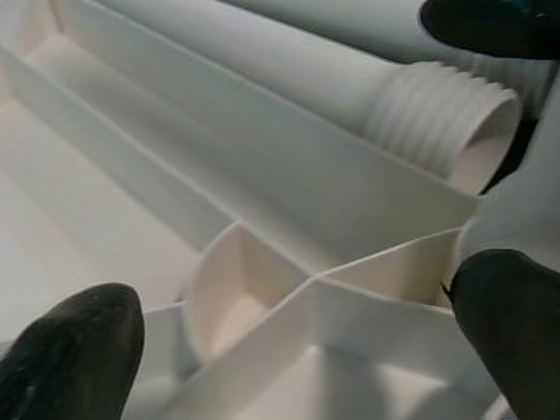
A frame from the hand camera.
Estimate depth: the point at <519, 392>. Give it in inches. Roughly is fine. Approximately 3in.
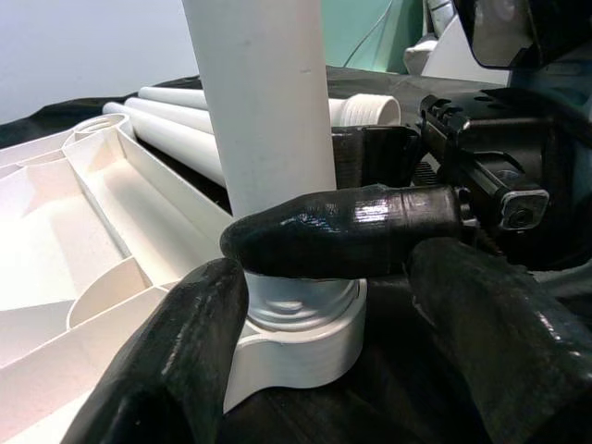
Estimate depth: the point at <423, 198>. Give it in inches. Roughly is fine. Approximately 4in.
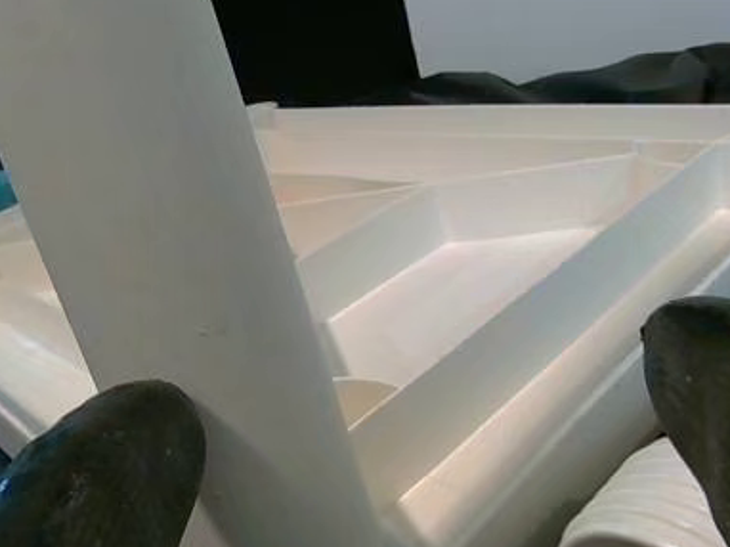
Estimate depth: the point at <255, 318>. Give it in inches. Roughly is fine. Approximately 4in.
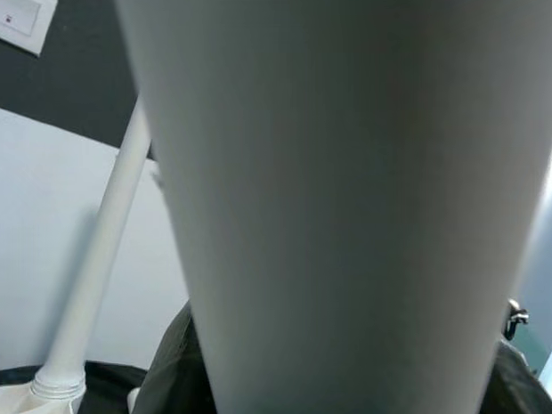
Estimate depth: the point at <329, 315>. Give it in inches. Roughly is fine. Approximately 2in.
